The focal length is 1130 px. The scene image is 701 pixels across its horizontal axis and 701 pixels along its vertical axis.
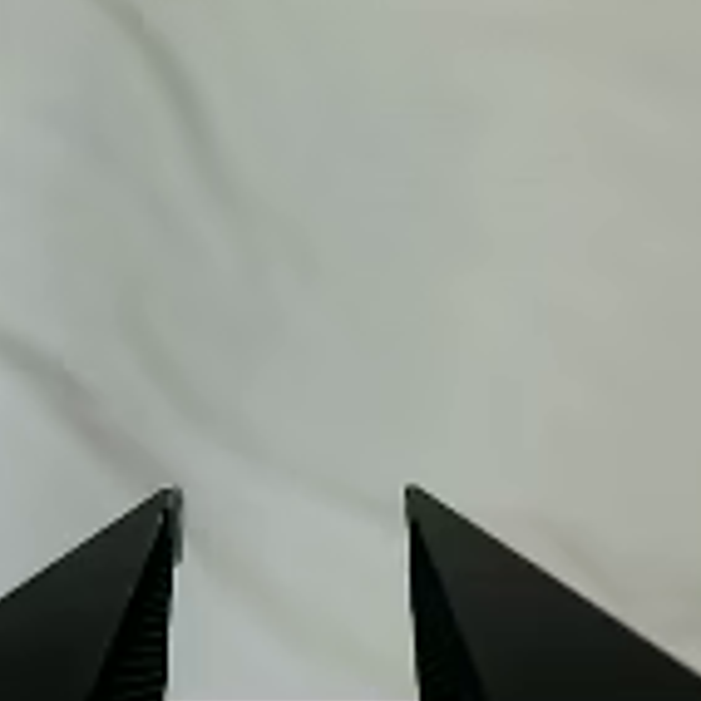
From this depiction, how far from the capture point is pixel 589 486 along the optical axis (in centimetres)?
33.1

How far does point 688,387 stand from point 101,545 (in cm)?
21.4

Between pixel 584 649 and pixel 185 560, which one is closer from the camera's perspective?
pixel 584 649

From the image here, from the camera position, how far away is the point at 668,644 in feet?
1.074

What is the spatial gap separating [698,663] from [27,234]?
25.3 centimetres

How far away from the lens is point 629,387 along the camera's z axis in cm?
32.3

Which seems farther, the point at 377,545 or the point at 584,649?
the point at 377,545

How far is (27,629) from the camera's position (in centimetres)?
11.5

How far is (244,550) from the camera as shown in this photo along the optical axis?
0.383 meters

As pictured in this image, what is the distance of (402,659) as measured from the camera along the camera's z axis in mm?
361

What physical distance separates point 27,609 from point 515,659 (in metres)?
0.053

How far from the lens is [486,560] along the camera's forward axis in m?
0.145

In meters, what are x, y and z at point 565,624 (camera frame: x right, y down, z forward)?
(0.023, 0.030, 0.126)

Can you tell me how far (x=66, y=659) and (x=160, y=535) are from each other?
3.8cm

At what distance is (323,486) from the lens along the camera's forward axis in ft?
1.207

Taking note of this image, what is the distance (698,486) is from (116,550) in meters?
0.218

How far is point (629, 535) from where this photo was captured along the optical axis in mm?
329

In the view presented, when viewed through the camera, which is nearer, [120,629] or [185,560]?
[120,629]

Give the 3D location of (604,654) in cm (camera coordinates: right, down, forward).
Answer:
(2.6, 3.1, 11.9)

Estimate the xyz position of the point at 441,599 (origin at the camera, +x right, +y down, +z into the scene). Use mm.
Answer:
(12, 33, 150)
